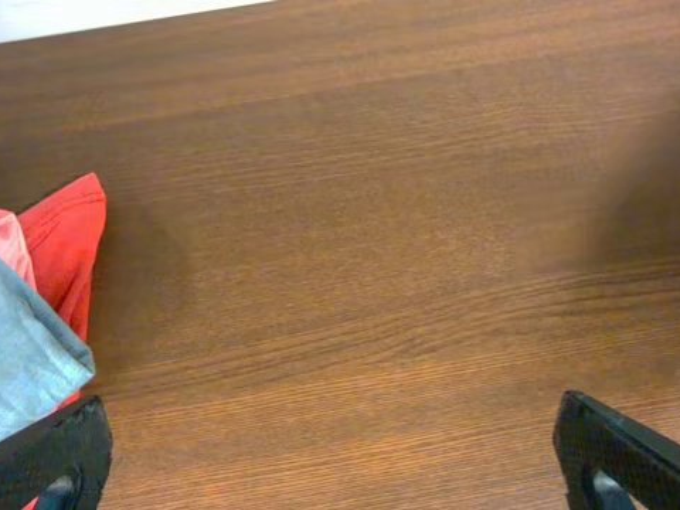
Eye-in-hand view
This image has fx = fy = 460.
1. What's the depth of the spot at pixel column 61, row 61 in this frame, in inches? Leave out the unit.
19.3
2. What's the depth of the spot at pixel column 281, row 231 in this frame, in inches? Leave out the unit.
15.4
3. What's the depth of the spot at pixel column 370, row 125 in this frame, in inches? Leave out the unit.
17.3
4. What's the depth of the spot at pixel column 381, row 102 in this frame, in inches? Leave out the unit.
17.8
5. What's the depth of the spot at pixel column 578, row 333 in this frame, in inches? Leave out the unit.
13.6
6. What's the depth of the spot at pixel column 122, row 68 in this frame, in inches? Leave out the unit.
19.0
